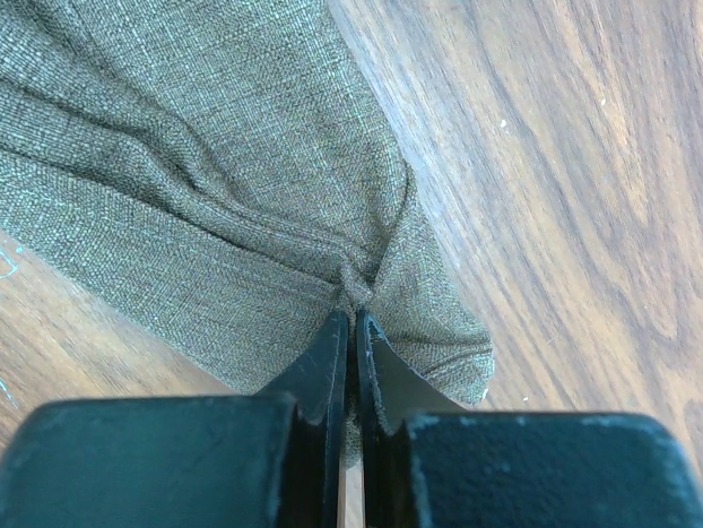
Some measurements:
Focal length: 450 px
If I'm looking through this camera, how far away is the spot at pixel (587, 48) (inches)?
5.8 in, roughly.

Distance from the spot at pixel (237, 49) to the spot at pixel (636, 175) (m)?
Looks like 0.146 m.

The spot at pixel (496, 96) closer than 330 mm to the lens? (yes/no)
Yes

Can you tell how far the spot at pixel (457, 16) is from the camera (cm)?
Maybe 13.7 cm.

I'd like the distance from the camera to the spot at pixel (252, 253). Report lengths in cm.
I'd say 13.8 cm.

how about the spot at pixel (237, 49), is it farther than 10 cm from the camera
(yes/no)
Yes

